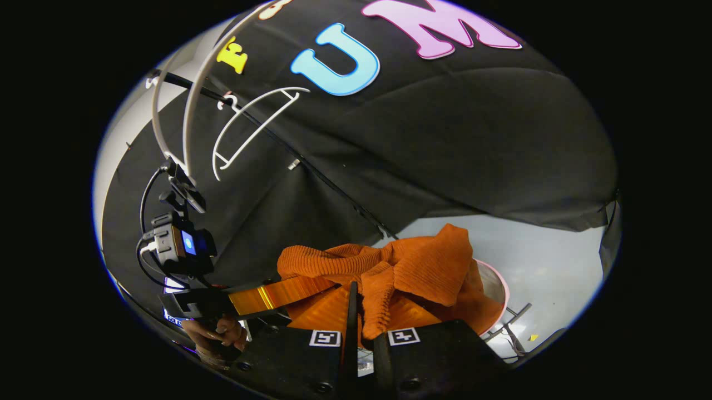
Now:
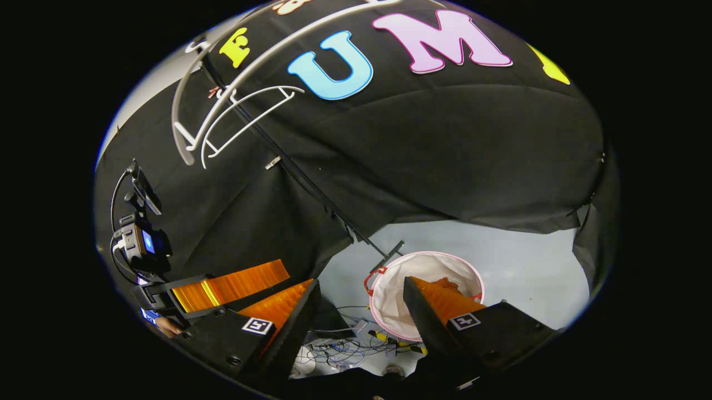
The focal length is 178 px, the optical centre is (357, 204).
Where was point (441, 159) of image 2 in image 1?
[468, 150]
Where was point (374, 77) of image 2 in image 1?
[381, 67]
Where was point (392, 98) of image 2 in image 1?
[406, 87]
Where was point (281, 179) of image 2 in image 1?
[305, 178]
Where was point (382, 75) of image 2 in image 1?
[390, 64]
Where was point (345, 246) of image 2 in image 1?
[374, 242]
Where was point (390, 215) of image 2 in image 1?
[420, 210]
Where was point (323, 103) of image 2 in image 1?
[335, 99]
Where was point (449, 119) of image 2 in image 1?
[470, 106]
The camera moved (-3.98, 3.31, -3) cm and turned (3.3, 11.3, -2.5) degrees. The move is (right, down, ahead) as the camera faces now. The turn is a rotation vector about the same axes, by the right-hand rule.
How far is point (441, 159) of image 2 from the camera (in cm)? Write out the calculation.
Match in image 1: (468, 150)
Lens distortion: too large to triangulate
Estimated depth ~ 62.3 cm
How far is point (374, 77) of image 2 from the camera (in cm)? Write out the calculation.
Match in image 1: (381, 67)
Lens distortion: too large to triangulate
Estimated depth ~ 43.7 cm
